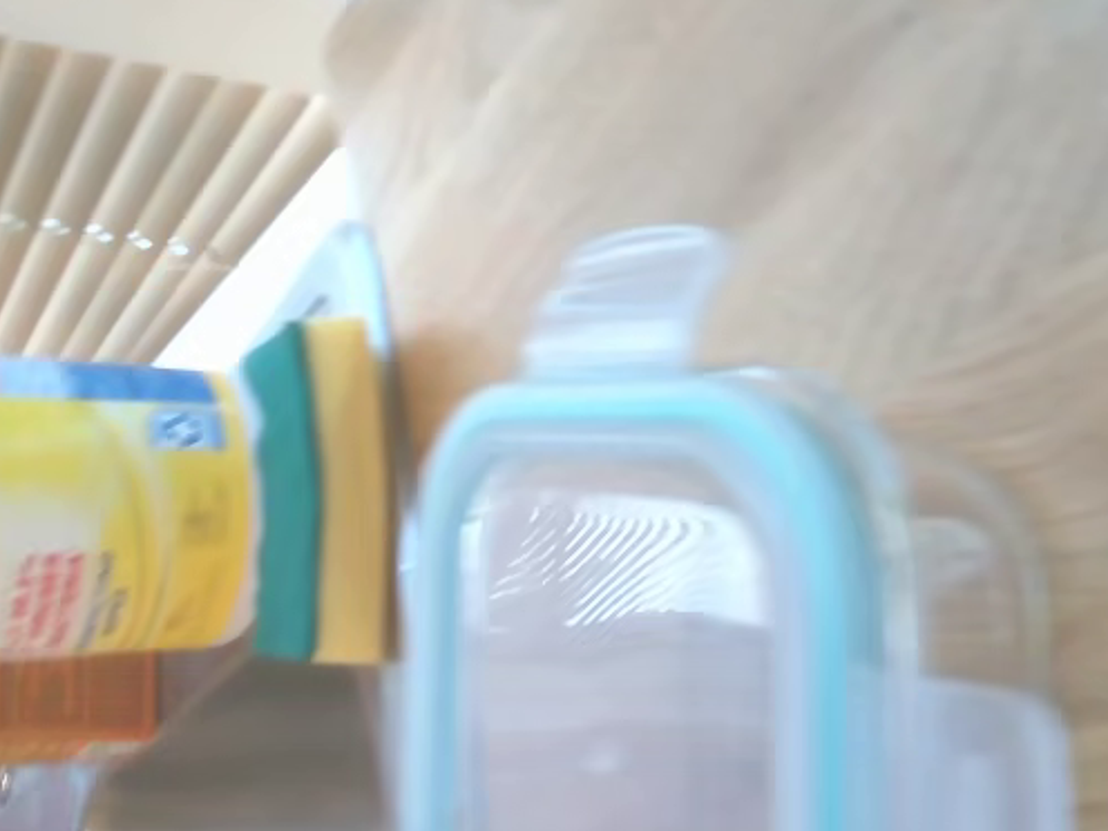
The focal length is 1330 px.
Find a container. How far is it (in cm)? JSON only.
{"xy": [655, 684], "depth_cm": 25.8}
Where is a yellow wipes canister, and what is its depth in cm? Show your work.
Pixel: (88, 521)
Edge pixels: (88, 365), (88, 653)
Apparent size = 653 − 365 = 288 px
Actual size ≈ 10.0 cm
Distance from the camera = focal length × actual size ÷ apparent size = 1330 × 10.0 ÷ 288 = 46.2 cm
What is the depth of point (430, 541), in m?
0.288
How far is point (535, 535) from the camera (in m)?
0.268
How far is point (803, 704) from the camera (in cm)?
18.3
